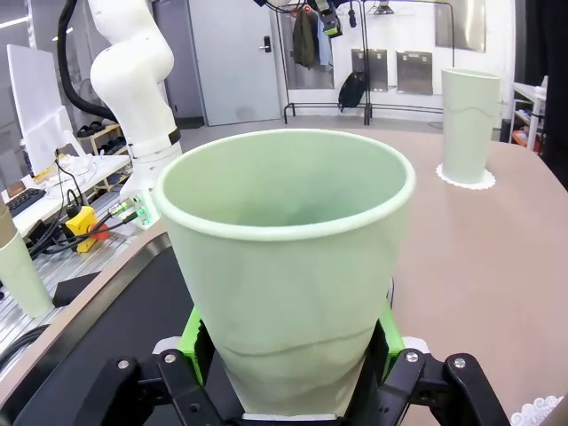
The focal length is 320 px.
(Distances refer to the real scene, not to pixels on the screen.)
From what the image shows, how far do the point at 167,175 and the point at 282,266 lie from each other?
0.168 feet

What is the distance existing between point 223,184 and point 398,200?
0.237 feet

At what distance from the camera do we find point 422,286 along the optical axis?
0.263 meters

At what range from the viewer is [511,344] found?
19.4 centimetres

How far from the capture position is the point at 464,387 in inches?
3.04

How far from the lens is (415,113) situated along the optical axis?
135.13 inches

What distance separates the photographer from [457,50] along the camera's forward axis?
2.823m

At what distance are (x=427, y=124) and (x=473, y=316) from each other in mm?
3659

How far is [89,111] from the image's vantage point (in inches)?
22.38

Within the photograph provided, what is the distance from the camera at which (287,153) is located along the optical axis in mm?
129

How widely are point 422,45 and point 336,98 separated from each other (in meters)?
1.236

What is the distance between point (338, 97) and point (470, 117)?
363.4 cm

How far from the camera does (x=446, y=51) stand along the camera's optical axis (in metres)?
2.880

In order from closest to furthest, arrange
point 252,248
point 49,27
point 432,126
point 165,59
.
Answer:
point 252,248, point 165,59, point 49,27, point 432,126

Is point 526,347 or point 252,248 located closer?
point 252,248

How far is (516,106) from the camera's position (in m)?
2.289

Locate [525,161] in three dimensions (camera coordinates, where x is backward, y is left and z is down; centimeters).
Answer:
(-46.0, -43.3, -11.3)

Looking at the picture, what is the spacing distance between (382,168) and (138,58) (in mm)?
531

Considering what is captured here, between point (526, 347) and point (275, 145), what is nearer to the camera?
point (275, 145)

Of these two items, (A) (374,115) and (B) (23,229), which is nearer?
(B) (23,229)

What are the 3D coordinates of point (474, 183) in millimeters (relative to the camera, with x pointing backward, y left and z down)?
(-408, -272, -60)

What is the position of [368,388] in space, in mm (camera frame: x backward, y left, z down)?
(-182, -52, 104)

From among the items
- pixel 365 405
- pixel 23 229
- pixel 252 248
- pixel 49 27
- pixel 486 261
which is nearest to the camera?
pixel 252 248
